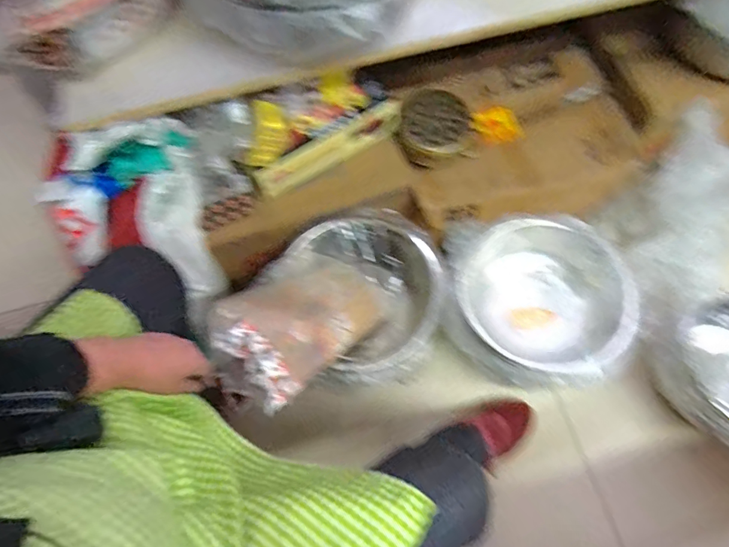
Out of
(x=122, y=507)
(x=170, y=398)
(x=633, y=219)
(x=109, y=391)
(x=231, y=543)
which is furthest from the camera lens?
(x=633, y=219)

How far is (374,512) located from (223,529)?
0.14 m

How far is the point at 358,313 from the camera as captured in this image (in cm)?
73.5

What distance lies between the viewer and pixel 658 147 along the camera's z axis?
35.36 inches

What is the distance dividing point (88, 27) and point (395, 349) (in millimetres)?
619

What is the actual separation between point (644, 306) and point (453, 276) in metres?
0.40

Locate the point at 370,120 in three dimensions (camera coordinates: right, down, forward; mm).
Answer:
(11, -286, 831)

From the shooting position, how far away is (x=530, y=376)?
0.81 meters

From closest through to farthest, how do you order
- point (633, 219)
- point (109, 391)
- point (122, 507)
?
point (122, 507) → point (109, 391) → point (633, 219)

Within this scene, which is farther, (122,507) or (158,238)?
(158,238)

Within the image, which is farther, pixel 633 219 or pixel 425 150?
pixel 633 219

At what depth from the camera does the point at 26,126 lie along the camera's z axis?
3.713 feet

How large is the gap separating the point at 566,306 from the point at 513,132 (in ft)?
1.34

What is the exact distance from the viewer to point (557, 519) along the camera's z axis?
829mm

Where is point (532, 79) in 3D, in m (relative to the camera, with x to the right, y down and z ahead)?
(0.393, -0.453, 1.039)

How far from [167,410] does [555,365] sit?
619 mm

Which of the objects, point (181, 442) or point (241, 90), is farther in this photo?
point (241, 90)

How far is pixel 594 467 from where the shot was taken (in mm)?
870

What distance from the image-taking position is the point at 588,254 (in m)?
0.87

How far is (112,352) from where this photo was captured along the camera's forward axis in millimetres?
451

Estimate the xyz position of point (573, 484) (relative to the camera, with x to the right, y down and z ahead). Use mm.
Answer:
(405, 408, 859)

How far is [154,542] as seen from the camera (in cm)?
32.8

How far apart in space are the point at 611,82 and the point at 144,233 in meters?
1.01
